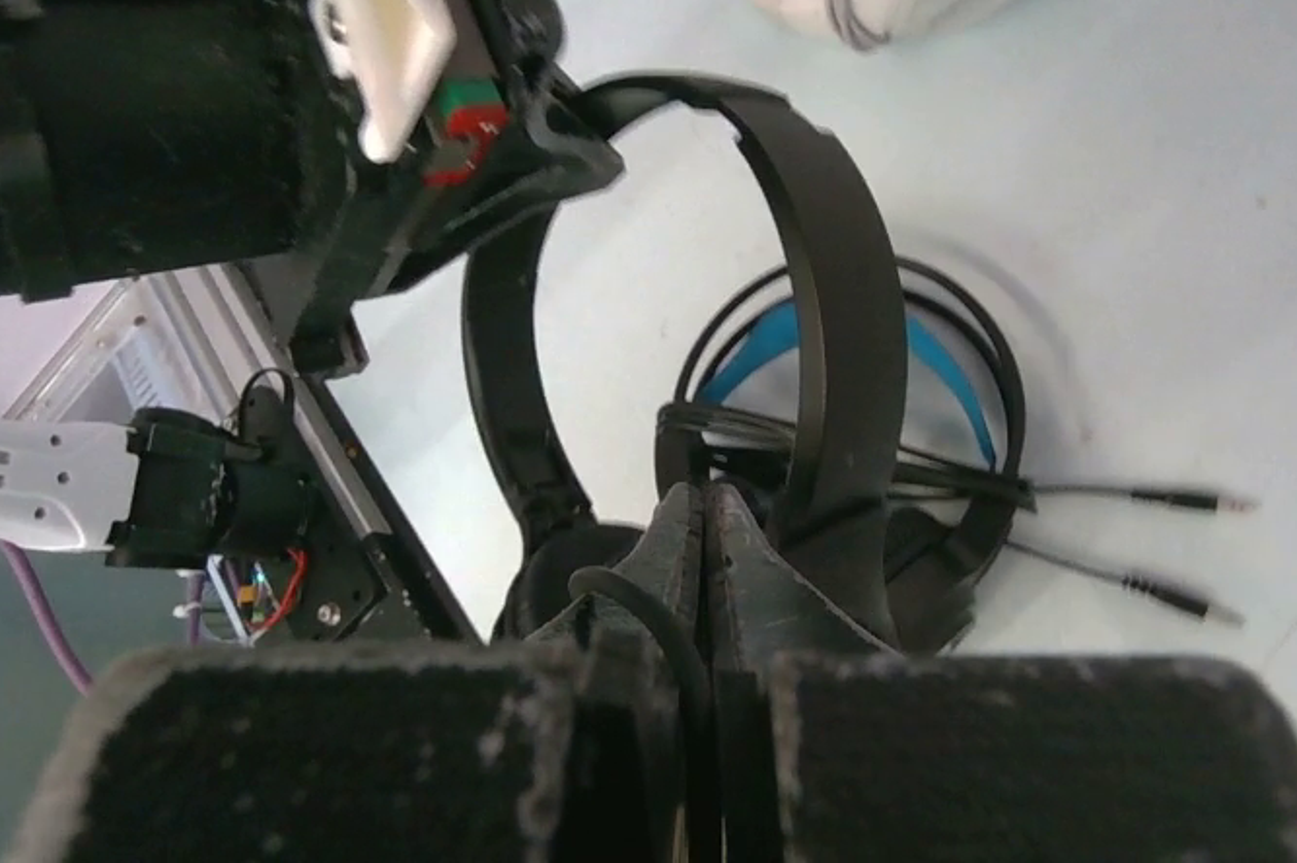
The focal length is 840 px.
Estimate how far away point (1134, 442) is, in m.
0.386
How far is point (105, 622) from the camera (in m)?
0.617
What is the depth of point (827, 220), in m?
0.153
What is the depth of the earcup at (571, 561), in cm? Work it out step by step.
Actual size ≈ 4.3 cm
Endpoints: (503, 621), (613, 525)
Size in pixels = √((613 - 503)² + (621 - 525)²) = 146 px
Depth = focal length · actual size / size in pixels = 840 · 4.3 / 146 = 24.7 cm
